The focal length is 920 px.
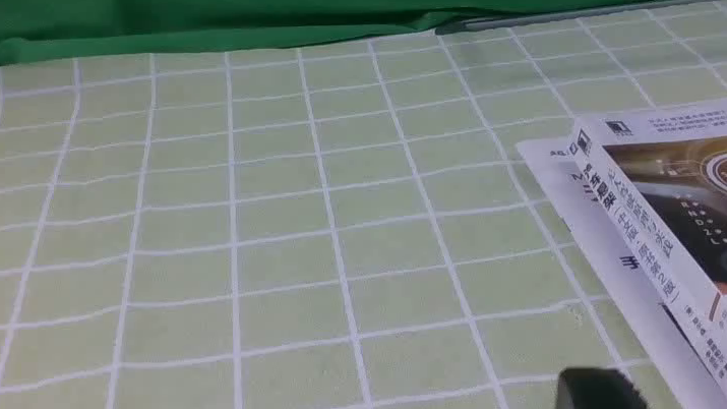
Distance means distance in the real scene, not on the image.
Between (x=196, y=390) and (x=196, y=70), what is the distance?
0.286m

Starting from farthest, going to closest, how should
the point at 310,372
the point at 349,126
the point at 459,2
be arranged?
the point at 459,2 > the point at 349,126 > the point at 310,372

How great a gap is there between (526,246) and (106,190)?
210mm

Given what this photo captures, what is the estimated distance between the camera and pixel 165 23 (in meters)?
0.609

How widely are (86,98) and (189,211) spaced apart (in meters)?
0.154

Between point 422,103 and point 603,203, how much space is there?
0.148 m

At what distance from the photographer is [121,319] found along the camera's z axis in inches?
14.55

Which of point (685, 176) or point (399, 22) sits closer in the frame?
point (685, 176)

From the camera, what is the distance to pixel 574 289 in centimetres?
36.3

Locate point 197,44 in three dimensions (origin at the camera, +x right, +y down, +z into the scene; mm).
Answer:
(-109, -105, 603)

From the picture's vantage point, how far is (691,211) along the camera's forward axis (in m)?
0.355

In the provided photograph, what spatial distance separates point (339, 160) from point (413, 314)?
0.134 m

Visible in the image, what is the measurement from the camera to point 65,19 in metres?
0.599

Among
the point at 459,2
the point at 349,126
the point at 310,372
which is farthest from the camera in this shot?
the point at 459,2

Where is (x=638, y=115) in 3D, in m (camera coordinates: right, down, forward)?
(0.129, -0.042, 0.433)

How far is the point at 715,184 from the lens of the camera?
1.215ft

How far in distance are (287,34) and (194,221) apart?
0.703 feet

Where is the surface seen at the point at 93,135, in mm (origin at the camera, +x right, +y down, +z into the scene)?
(-149, -38, 508)

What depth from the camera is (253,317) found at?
36.5cm

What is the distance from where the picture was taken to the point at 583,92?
0.511 metres

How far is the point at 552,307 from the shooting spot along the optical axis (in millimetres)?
354

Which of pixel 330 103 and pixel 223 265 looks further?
pixel 330 103

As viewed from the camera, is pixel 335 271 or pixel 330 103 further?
pixel 330 103
